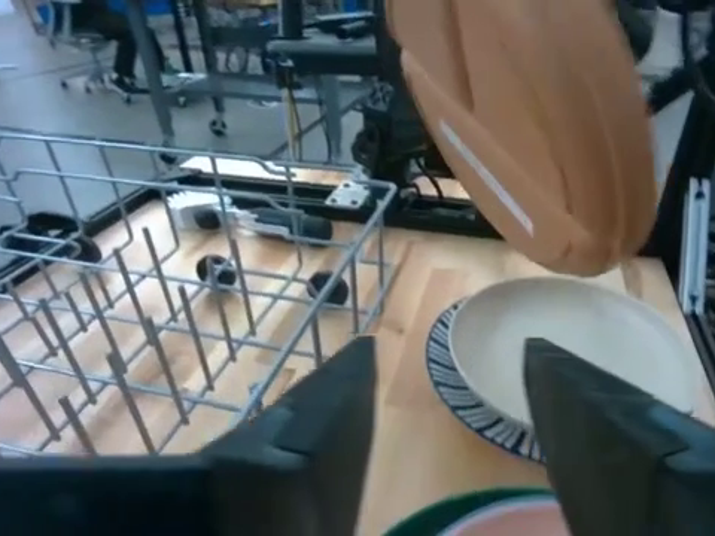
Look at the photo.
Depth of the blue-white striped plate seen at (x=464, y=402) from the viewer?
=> 35.2 centimetres
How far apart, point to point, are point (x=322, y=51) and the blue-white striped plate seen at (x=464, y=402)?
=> 89.5 centimetres
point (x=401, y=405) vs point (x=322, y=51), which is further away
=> point (x=322, y=51)
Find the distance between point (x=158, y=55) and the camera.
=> 297.3 centimetres
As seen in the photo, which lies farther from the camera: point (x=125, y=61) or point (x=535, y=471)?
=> point (x=125, y=61)
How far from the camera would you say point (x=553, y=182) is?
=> 17.1 centimetres
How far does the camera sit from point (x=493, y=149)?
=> 19.7 centimetres
